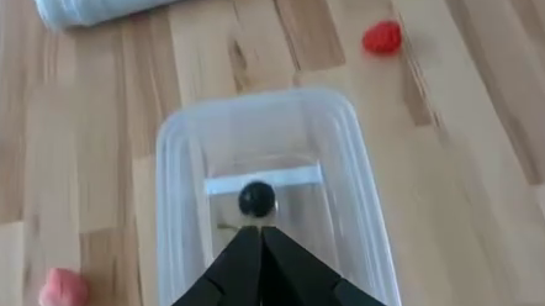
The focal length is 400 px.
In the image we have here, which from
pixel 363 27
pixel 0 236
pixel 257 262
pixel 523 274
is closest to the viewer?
pixel 257 262

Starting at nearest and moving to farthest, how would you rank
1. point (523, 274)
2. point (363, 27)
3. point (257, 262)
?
point (257, 262) → point (523, 274) → point (363, 27)

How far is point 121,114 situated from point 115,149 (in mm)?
31

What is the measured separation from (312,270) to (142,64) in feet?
0.969

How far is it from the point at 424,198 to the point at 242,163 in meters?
0.126

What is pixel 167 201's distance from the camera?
0.752 feet

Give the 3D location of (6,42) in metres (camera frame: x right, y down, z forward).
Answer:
(-0.245, -0.102, 0.349)

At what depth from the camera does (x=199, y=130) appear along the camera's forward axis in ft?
0.847

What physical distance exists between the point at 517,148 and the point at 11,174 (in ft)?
1.225

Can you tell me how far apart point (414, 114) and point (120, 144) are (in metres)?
0.222

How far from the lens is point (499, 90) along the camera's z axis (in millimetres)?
306

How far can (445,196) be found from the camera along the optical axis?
0.277m

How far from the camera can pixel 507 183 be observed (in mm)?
280

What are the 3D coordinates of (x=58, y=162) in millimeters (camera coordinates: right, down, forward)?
(-169, 7, 299)

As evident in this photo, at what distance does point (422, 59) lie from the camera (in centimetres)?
31.9

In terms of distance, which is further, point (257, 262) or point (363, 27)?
point (363, 27)

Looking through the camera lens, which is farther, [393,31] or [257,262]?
[393,31]

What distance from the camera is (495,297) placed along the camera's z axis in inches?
9.92

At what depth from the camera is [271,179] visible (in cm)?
28.5

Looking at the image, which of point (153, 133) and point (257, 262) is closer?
point (257, 262)

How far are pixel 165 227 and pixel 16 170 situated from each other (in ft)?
0.535

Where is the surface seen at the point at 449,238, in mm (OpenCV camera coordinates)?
(113, 56, 267)

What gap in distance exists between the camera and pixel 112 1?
13.05 inches
